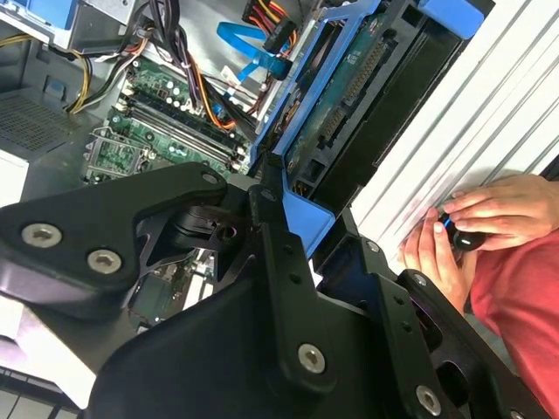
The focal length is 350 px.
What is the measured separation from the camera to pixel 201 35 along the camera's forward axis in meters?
0.394

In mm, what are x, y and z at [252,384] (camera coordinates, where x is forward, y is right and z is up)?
(62, -4, -32)

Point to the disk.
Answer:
(349,97)

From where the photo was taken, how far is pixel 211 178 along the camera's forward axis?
11.0 cm

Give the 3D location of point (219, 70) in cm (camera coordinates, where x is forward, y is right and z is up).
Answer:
(41.1, -6.9, 16.4)

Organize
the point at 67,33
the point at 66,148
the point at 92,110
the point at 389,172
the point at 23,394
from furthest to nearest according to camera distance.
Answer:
the point at 23,394 → the point at 389,172 → the point at 92,110 → the point at 66,148 → the point at 67,33

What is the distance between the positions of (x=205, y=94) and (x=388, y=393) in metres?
0.340

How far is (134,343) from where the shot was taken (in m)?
0.061

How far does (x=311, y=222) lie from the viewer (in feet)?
0.402

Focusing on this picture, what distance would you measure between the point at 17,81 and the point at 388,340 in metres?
0.486

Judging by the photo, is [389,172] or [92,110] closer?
[92,110]

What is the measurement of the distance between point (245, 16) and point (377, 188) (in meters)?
0.307

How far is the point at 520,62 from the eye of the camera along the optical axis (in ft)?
1.353

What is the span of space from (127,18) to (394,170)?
364 mm

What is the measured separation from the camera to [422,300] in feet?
0.355

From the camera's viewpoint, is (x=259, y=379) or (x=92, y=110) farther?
(x=92, y=110)

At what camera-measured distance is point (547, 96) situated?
43.1 cm

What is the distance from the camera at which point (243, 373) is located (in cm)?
6.3
